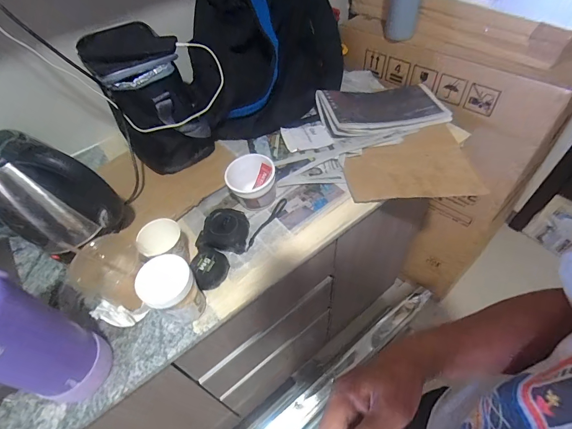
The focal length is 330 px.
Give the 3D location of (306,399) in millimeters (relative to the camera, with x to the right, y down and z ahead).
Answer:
(81, 716, 1263)

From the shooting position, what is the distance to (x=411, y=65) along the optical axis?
903mm

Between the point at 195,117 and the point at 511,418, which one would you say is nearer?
the point at 511,418

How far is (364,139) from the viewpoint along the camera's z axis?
0.749 meters

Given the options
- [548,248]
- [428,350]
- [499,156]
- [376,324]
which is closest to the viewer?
[428,350]

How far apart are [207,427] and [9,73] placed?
97.7 cm

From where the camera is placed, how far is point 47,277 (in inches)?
23.92

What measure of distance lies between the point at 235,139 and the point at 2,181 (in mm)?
446

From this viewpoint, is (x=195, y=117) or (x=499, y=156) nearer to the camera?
(x=195, y=117)

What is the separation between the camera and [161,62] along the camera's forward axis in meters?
0.582

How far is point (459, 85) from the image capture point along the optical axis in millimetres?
832

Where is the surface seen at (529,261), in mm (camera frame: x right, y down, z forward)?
(1221, 234, 1641)

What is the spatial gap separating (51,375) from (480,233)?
1.228 meters

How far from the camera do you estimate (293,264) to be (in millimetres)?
585

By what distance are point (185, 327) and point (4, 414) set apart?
0.271 meters

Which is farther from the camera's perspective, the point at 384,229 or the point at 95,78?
the point at 384,229

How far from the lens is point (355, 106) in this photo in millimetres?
790

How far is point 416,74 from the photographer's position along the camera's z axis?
90.3 cm

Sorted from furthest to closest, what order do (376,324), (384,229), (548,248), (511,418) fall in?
1. (548,248)
2. (376,324)
3. (384,229)
4. (511,418)

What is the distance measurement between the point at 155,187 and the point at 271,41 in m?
0.412

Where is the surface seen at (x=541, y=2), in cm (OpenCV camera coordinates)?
(51.9, -43.2, 66.5)

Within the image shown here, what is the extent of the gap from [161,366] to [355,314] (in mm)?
1034

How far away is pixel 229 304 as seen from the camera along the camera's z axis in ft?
1.811
